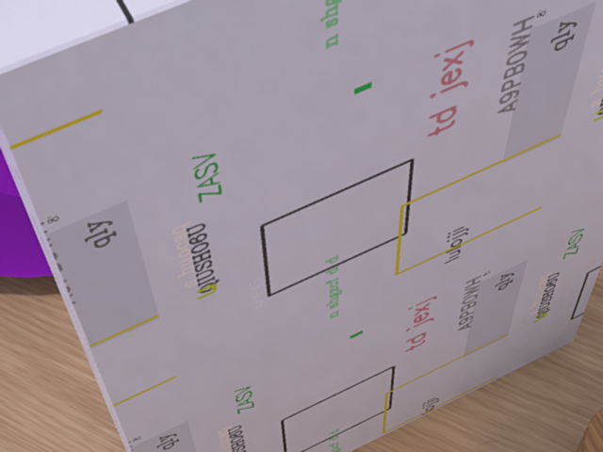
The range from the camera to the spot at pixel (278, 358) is 400 mm.
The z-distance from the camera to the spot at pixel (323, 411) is 457 mm.
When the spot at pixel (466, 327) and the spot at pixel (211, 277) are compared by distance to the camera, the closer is the spot at pixel (211, 277).
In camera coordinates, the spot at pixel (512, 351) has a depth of 504 mm.
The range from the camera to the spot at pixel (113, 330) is 334 mm.
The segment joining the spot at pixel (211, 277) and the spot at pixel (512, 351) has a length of 207 mm.
